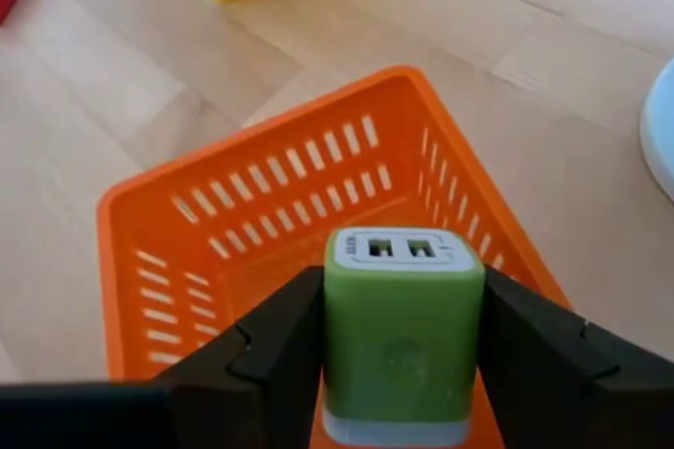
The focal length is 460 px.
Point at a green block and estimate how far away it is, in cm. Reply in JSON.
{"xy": [401, 327], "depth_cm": 8.7}
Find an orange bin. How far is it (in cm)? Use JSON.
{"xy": [189, 239], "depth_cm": 16.7}
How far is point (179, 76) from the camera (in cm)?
25.5
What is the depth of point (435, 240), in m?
0.101
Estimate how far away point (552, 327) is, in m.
0.072
